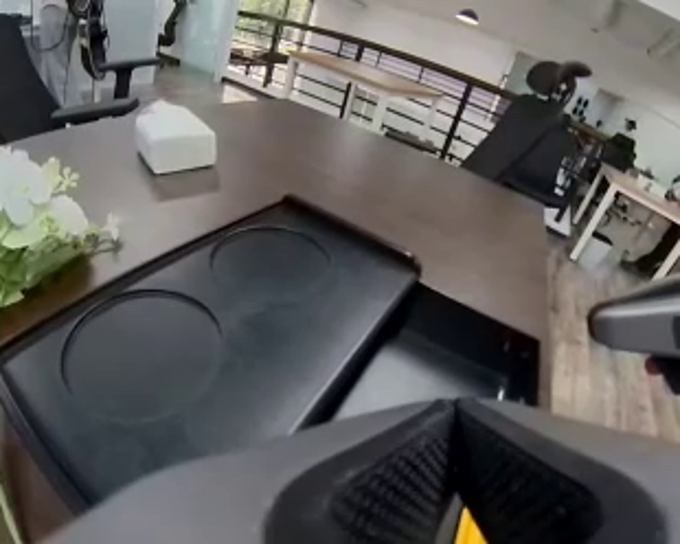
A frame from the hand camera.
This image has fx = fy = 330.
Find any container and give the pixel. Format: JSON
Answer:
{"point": [207, 343]}
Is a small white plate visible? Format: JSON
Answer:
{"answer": false}
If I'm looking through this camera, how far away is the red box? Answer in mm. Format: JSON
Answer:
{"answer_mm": null}
